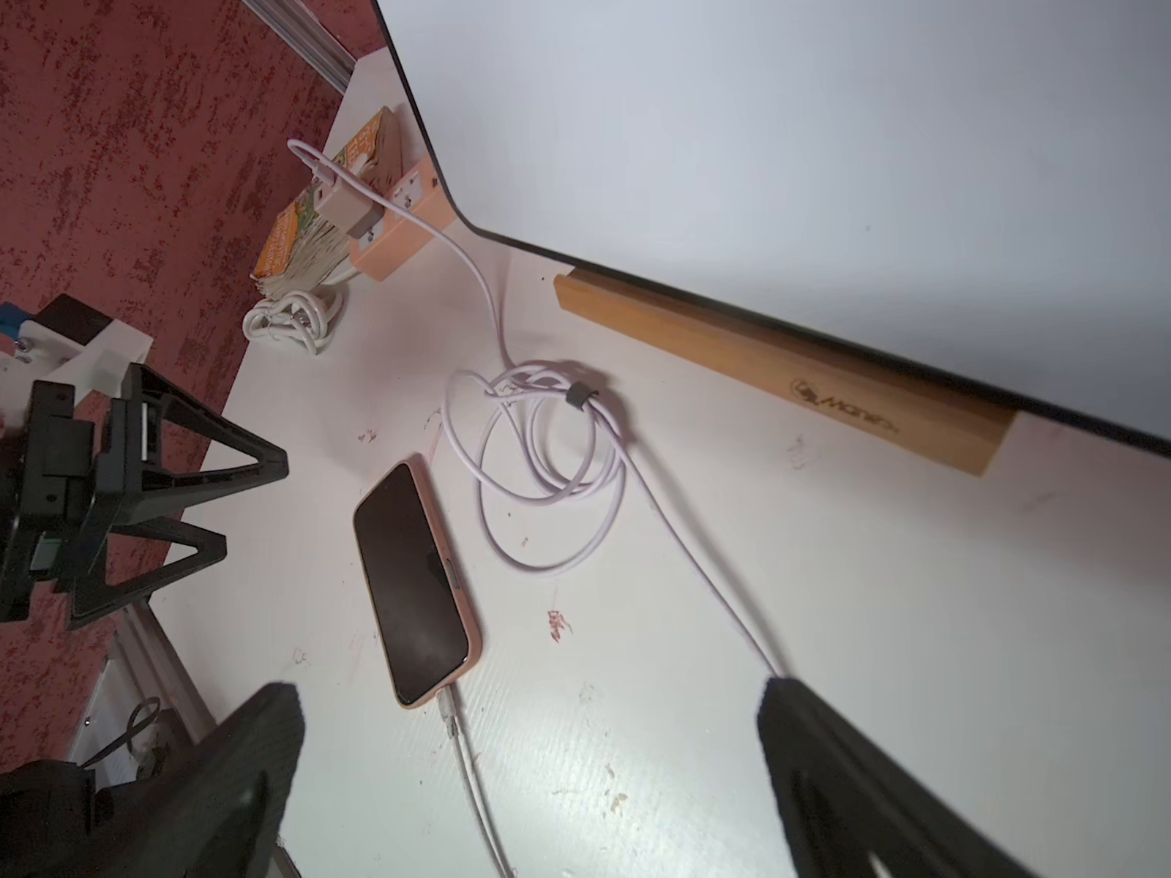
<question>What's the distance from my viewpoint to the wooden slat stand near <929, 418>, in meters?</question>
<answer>0.157</answer>
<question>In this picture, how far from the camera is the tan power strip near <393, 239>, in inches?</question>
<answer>17.6</answer>
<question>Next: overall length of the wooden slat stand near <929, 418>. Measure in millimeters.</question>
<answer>187</answer>
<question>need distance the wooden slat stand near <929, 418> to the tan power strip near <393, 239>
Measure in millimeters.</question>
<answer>413</answer>
